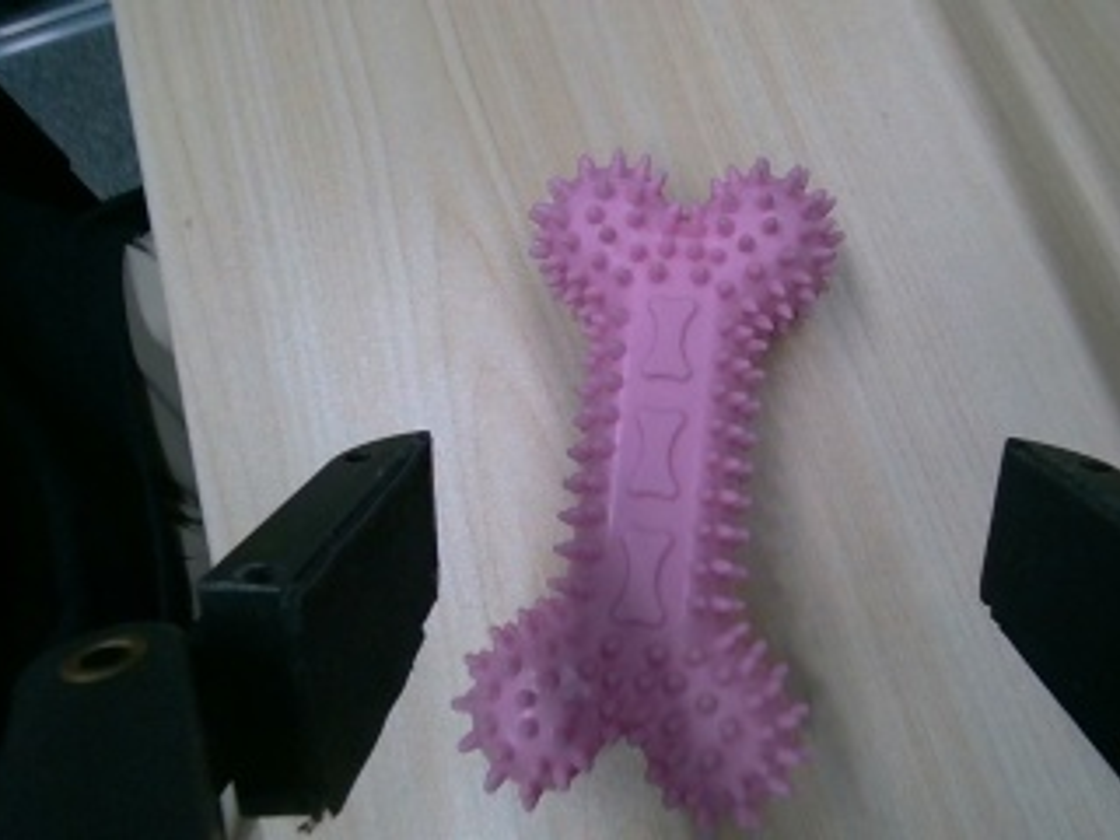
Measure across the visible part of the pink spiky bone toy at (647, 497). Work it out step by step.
Real size ≈ 9.3 cm
Edge pixels: (626, 736), (674, 203)
Size in pixels = √((674 - 626)² + (736 - 203)²) = 535 px
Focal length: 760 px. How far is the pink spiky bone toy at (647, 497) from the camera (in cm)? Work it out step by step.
Distance = focal length · real size / size in pixels = 760 · 9.3 / 535 = 13.2 cm
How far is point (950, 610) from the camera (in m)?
0.146
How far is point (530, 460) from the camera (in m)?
0.161
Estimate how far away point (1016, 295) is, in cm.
15.8
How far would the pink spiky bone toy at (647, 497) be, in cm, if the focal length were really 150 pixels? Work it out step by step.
Distance = focal length · real size / size in pixels = 150 · 9.3 / 535 = 2.6 cm
